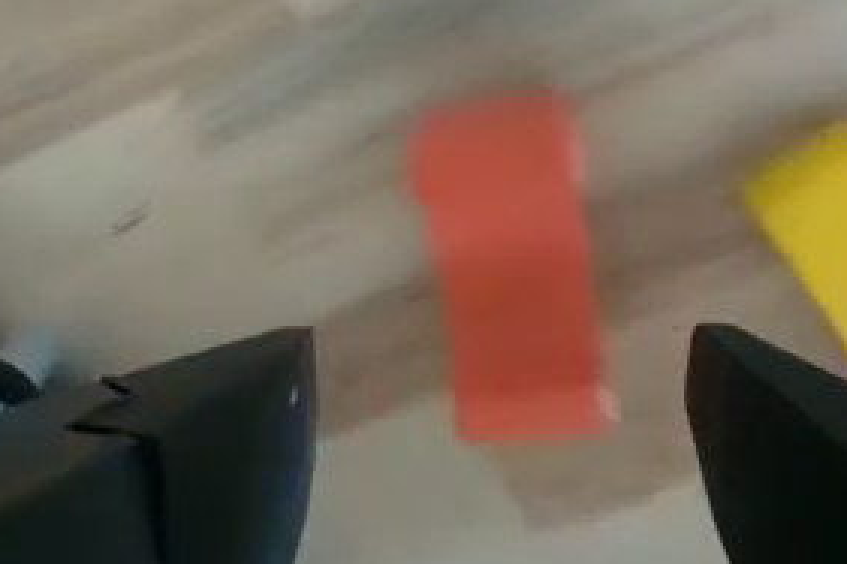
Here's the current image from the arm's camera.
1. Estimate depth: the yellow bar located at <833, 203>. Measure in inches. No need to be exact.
about 7 in
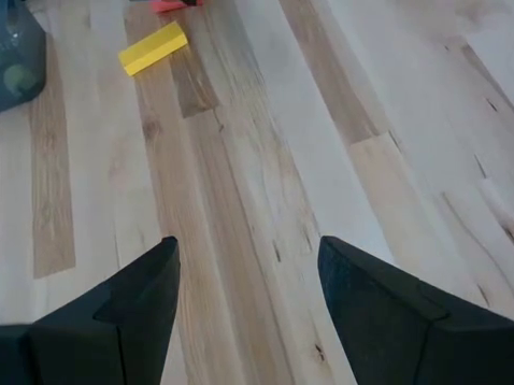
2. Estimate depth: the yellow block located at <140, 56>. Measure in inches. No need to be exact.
about 15 in
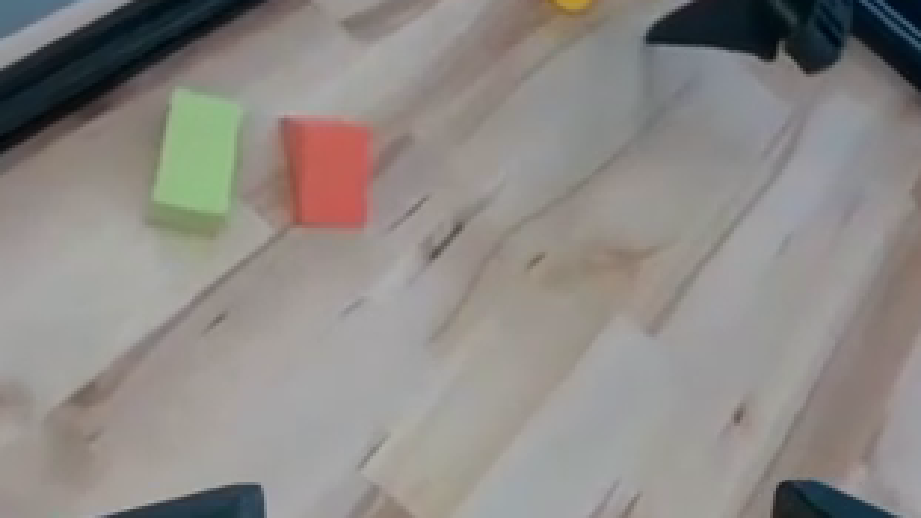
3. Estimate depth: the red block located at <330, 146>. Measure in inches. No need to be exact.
about 16 in
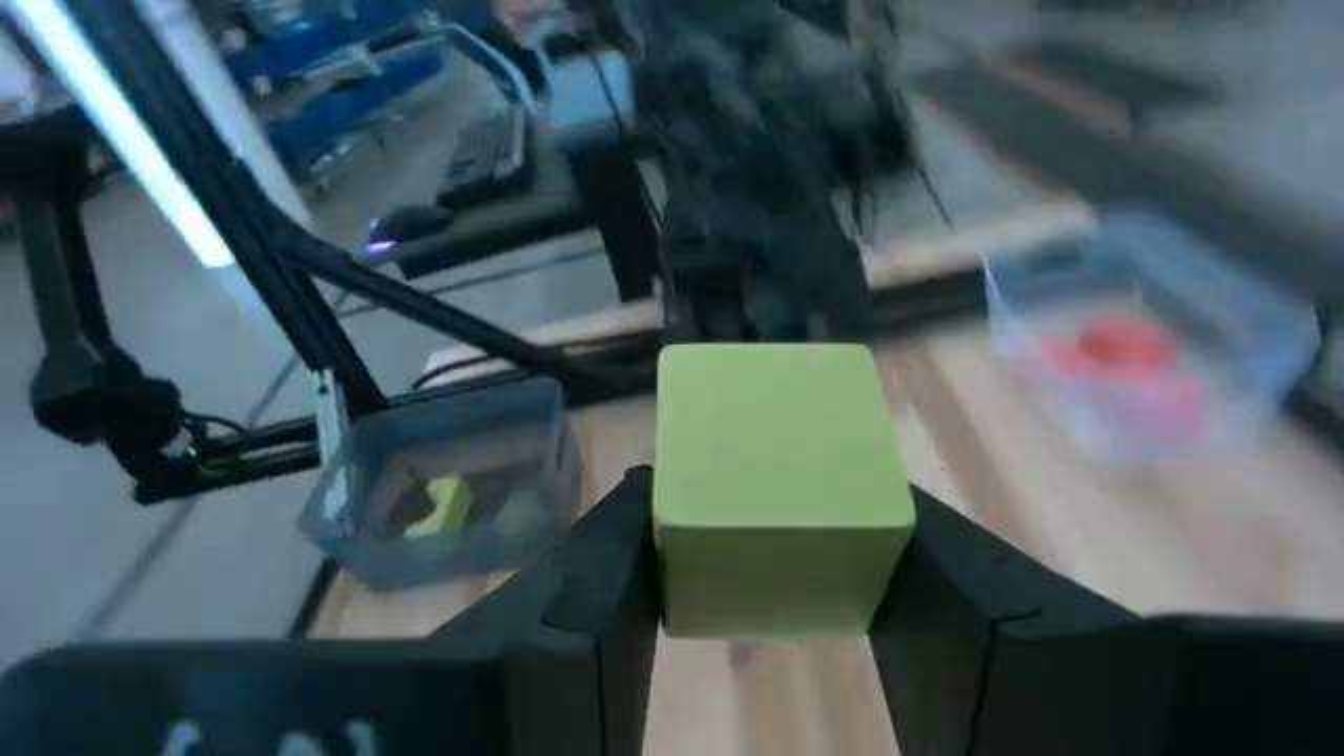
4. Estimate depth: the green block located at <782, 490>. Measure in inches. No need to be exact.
about 3 in
